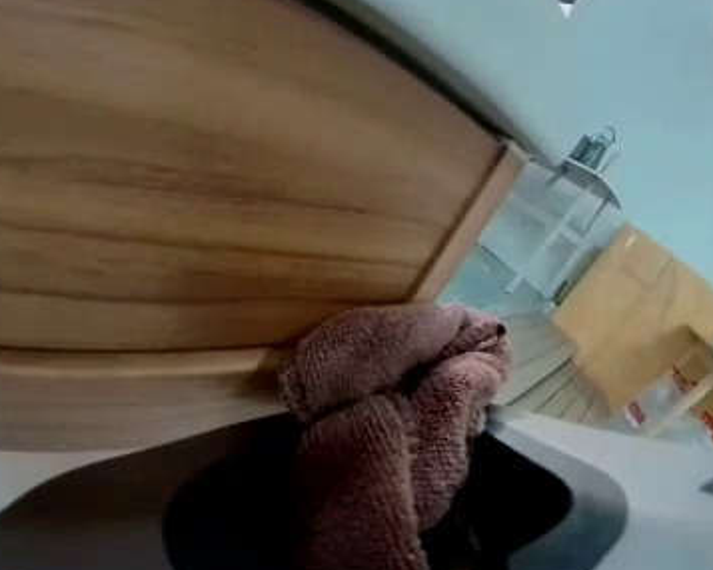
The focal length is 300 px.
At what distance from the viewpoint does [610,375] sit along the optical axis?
4.589ft

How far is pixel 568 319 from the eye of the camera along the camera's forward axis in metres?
1.631

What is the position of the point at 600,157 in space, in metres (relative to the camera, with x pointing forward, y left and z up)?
(1.156, -1.214, 0.631)

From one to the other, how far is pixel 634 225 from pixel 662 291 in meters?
0.432

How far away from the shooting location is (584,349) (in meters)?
1.538

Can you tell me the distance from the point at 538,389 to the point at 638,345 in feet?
2.752

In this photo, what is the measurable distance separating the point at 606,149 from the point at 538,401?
1.276 meters

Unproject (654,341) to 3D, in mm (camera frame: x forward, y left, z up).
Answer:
(1230, -1640, -352)

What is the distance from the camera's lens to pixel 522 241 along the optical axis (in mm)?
1752

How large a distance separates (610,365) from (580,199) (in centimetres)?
99.9

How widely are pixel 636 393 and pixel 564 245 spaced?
0.996 m

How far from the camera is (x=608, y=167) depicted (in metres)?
1.235

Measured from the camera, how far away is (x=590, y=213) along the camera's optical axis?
141.4cm

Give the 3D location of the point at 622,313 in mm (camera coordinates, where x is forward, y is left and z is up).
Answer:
(1383, -1529, -193)

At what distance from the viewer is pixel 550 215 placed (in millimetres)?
1598

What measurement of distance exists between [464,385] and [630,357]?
199.6 cm

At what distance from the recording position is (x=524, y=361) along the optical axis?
1184 mm

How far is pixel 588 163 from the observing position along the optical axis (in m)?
1.192
